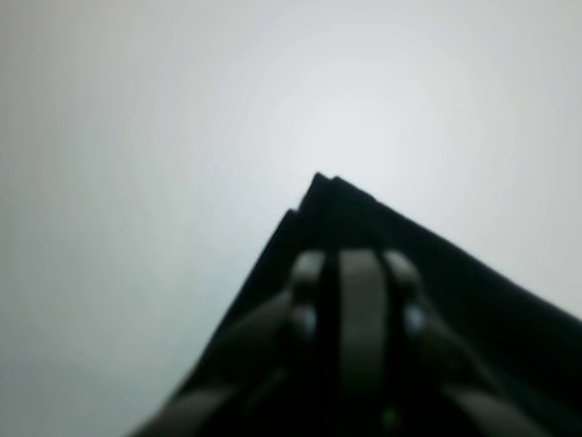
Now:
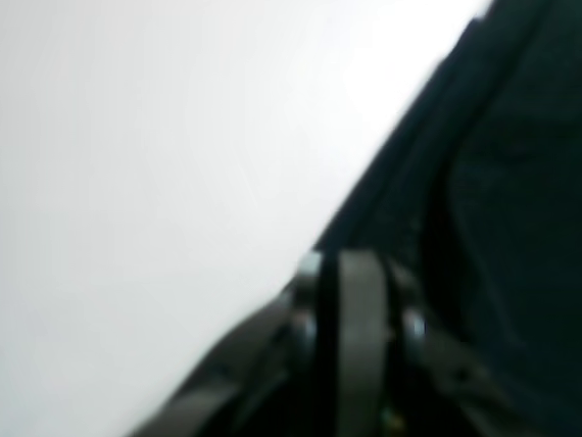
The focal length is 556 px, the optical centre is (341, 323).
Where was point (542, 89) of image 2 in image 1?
[329, 224]
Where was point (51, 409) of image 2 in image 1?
out of view
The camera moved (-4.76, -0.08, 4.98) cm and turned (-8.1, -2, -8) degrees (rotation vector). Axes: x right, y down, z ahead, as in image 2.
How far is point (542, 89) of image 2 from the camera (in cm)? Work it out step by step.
In image 1: (329, 224)
Lens distortion: small
Corrected for the turn = (329, 224) rotated by (8.1, 2, 8) degrees = (368, 141)
Shift in x = 368 - 542 = -174 px
Pixels from centre = 368 - 341 = 27 px
Depth = (focal length * move right - pixels from centre * move ahead) / shift = (556 * (-4.76) - 27 * 4.98) / (-174) = (-2646.56 - 134.46) / (-174) = -2781.02 / (-174) = 16.0 cm
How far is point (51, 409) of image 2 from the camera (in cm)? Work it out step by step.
In image 1: out of view, so can't triangulate
Depth by eye ~ 14.4 cm
